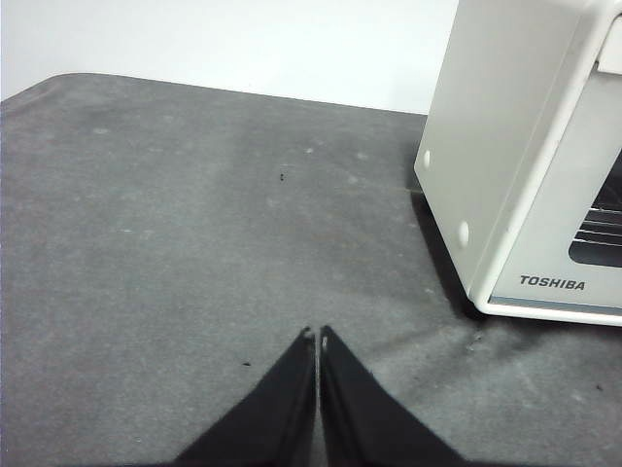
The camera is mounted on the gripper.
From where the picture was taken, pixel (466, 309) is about 32.4 cm away.
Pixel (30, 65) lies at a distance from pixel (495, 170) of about 72.0 cm.
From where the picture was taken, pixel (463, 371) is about 27.5 cm away.
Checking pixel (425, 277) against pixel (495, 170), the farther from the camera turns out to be pixel (425, 277).
